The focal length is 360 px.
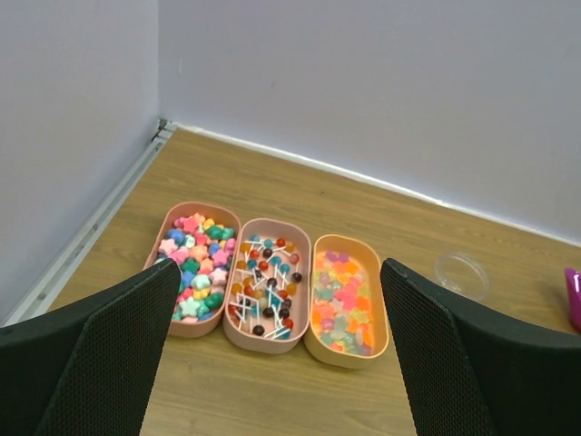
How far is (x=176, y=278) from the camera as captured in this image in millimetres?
147

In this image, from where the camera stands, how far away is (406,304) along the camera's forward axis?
0.117 meters

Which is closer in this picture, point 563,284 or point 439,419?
point 439,419

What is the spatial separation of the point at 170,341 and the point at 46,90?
0.307 m

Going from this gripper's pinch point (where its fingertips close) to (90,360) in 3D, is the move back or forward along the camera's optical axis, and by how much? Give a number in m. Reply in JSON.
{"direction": "back", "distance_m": 0.064}

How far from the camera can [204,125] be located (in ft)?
2.408

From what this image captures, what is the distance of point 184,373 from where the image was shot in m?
0.387

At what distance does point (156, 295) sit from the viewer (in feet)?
0.411

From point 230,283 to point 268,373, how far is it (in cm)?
11.4

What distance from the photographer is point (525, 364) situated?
57 mm

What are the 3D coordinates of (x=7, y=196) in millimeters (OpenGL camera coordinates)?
(-295, 27, -364)

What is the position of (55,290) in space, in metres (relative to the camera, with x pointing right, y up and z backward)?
(-0.286, -0.082, -0.424)

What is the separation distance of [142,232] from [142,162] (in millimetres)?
184

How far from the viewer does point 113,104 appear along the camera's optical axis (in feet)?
1.747

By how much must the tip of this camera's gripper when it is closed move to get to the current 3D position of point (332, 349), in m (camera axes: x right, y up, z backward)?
(0.053, -0.128, -0.263)

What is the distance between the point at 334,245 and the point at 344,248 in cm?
1.7

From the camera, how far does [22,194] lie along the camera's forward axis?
384 millimetres

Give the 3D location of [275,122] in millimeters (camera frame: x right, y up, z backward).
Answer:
(-35, 200, -709)

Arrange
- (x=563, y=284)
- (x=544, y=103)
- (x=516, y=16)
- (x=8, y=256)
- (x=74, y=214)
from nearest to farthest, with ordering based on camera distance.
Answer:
(x=8, y=256) → (x=74, y=214) → (x=516, y=16) → (x=544, y=103) → (x=563, y=284)

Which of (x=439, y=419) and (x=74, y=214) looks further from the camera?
(x=74, y=214)

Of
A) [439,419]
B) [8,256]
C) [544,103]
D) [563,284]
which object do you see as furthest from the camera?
[563,284]

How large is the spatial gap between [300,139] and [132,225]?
374mm

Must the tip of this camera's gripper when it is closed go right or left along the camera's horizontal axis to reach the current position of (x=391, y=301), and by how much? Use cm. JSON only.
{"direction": "right", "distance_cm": 4.4}

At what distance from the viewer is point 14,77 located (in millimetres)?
333

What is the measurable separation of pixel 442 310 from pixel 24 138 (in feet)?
1.425

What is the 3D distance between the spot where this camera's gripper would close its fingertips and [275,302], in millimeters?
326

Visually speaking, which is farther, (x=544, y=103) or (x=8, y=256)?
(x=544, y=103)
